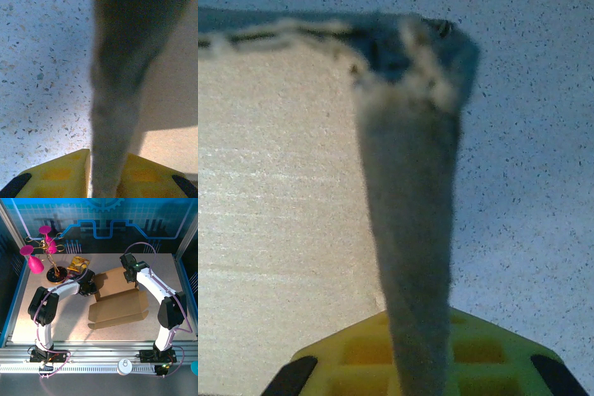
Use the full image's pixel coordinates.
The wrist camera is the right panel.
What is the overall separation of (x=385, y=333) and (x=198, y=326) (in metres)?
0.198

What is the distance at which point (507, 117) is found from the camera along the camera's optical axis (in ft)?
1.028

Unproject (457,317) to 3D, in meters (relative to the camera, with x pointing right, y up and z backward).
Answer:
(0.016, -0.030, -0.080)

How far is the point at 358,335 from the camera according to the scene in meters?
0.072

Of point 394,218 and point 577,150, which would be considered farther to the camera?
point 577,150

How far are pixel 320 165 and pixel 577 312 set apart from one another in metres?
0.294

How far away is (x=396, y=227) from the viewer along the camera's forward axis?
0.262 metres

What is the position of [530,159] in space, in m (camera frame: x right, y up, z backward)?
(0.136, 0.039, -0.318)

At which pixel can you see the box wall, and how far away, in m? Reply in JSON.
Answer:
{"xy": [252, 207], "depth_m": 0.233}

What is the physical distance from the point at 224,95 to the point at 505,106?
244 mm

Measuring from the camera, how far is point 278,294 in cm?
23.3

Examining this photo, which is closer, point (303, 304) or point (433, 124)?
point (303, 304)

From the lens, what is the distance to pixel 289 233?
9.41 inches

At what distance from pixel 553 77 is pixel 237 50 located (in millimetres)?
301

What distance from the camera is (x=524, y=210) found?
0.310 meters

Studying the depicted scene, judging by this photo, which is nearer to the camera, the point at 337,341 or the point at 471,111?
the point at 337,341

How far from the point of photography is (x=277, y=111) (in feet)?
0.799

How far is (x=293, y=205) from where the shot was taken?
242 millimetres
